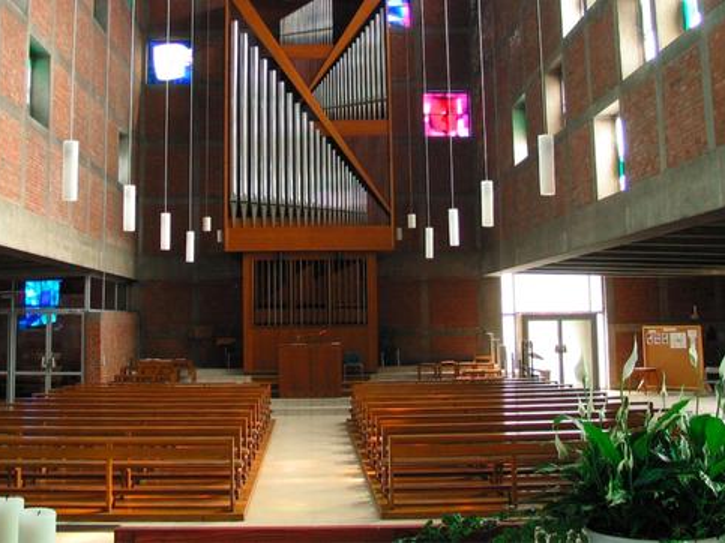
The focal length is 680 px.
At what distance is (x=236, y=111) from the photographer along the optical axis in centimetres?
1361

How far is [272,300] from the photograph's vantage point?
556 inches

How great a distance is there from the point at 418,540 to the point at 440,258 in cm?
1407

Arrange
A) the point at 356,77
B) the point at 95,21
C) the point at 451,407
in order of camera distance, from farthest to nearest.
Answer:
the point at 356,77
the point at 95,21
the point at 451,407

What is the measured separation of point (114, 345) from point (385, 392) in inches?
271

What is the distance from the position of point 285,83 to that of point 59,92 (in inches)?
191

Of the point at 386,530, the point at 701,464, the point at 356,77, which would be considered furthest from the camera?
the point at 356,77

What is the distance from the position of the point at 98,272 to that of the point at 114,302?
1.64m

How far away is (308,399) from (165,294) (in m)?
5.34

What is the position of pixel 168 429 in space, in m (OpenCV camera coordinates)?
(-1.75, 1.43, 6.04)

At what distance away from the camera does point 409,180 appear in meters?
16.3

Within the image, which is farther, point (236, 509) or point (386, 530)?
point (236, 509)

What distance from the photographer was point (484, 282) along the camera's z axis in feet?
52.9

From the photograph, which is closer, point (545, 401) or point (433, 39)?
point (545, 401)

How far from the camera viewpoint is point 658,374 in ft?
46.2

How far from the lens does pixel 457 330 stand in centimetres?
1606

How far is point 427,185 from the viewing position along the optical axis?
16.3m

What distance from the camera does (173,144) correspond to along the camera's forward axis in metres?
15.9

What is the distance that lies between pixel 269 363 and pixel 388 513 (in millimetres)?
8937

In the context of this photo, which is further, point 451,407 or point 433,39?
point 433,39

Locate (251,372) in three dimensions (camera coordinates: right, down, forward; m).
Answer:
(-2.28, 2.08, 13.78)

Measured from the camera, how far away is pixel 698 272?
13.5 meters

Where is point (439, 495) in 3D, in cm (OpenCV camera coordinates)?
(64, 188, 574)
